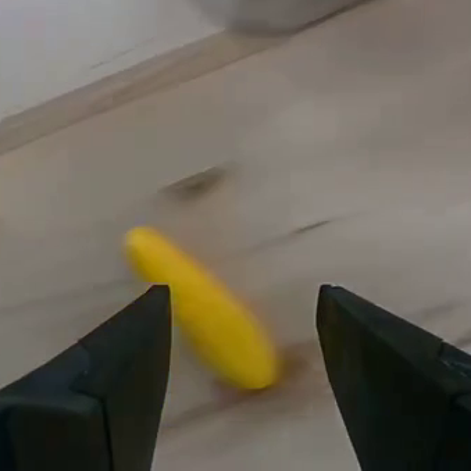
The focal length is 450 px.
### I need the width of the yellow pepper at 204,311.
0.8 inches.

### What is the length of the yellow pepper at 204,311 at its widest or tallest, whichever is longer?
2.6 inches.

### the depth at the yellow pepper at 204,311?
5.6 inches.

